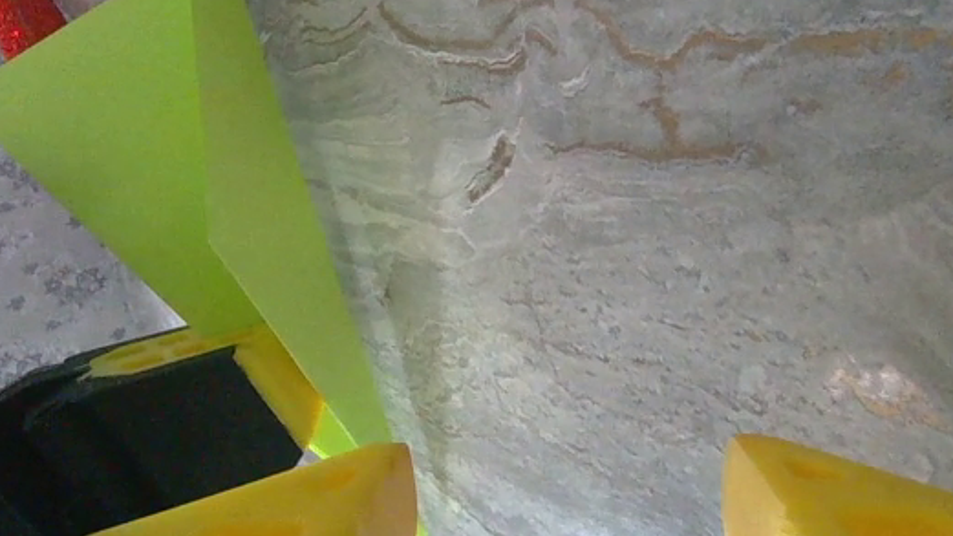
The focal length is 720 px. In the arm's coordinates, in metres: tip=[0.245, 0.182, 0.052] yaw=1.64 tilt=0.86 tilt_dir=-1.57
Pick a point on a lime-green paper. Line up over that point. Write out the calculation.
Lime-green paper: pixel (143, 112)
Going straight down, the gripper lands at: (747, 357)
Error right in the picture ≈ -0.151 m
Error up in the picture ≈ 0.022 m
Picture right, in the arm's axes = (cos(yaw), sin(yaw)) = (cos(1.64), sin(1.64)) = (-0.069, 0.998)
Picture up, in the arm's axes = (-sin(yaw), cos(yaw)) = (-0.998, -0.069)
Move = error right × picture right + error up × picture up = -0.151 × (-0.069, 0.998) + 0.022 × (-0.998, -0.069) = (-0.012, -0.152) m
Target = tip + move = (0.245, 0.182) + (-0.012, -0.152) = (0.233, 0.030) m
Length of the move = √((-0.012)² + (-0.152)²) = 0.152 m
Lined up to begin with (within 0.02 m)? 0.152 ≥ 0.02, so no
